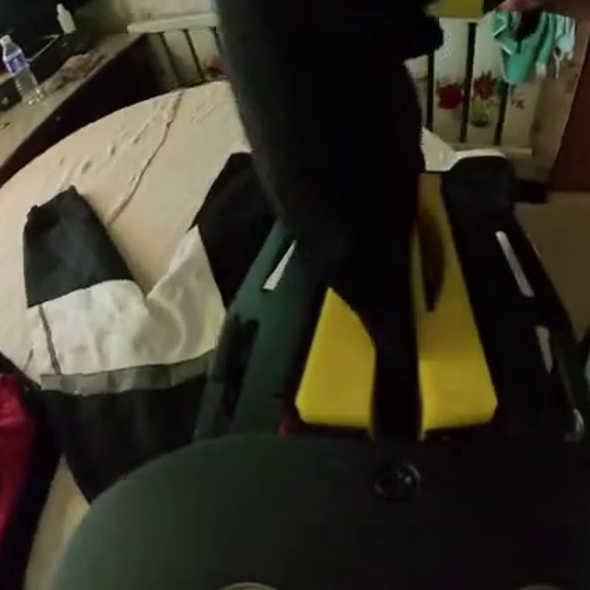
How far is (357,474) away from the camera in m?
0.06

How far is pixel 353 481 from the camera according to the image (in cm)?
5.6

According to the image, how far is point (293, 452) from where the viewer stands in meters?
0.06

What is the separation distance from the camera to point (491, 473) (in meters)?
0.05

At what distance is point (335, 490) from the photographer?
0.06 m
